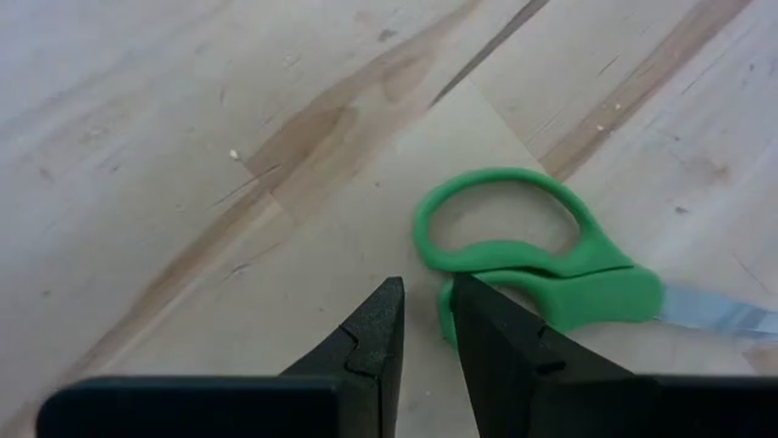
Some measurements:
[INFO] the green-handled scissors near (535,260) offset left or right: 1.2 inches to the right
